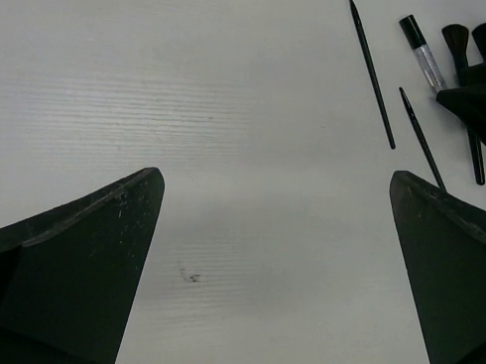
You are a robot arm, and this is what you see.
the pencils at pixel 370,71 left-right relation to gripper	Right
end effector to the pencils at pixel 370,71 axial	20 cm
